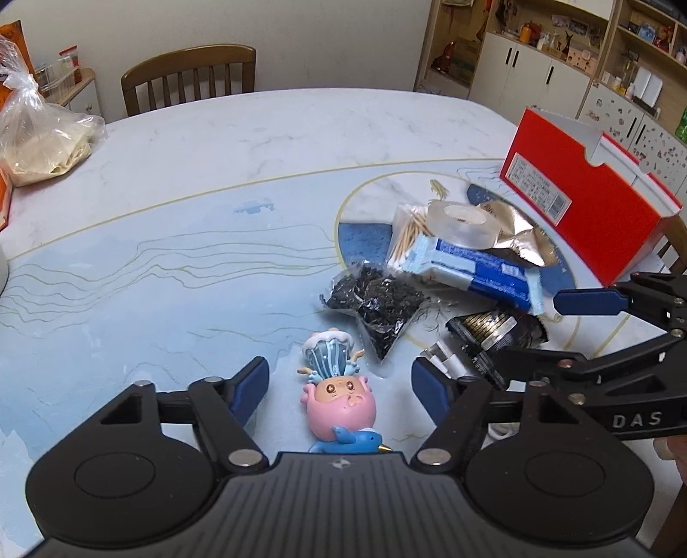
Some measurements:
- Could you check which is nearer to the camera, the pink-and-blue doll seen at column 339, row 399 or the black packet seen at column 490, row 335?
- the pink-and-blue doll
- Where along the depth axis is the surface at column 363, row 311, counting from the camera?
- 0.188 metres
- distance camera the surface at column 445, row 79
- 2.412 metres
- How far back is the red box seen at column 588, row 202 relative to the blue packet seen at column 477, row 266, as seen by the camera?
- 0.057 metres
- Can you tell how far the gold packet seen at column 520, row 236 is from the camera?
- 0.230 metres
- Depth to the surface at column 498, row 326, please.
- 0.188 metres
